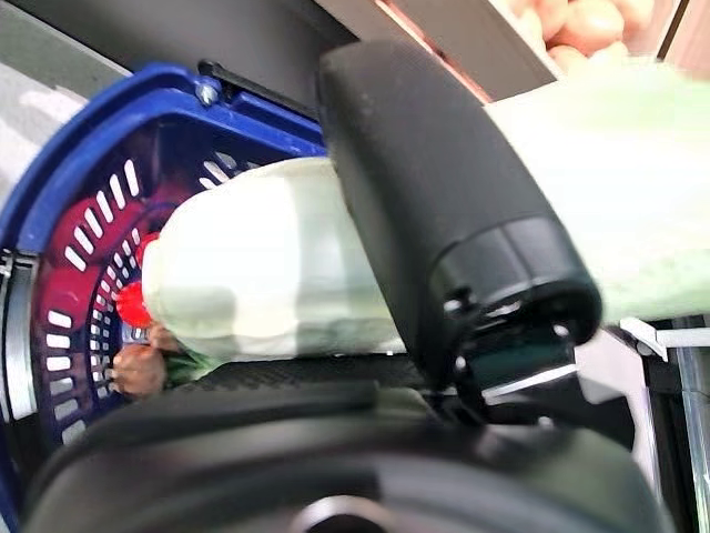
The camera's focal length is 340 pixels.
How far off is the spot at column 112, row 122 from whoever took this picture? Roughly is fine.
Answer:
269 mm
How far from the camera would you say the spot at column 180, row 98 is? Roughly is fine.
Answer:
295 mm
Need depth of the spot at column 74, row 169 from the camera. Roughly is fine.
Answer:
253 mm
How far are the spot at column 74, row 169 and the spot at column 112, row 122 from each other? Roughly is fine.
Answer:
49 mm
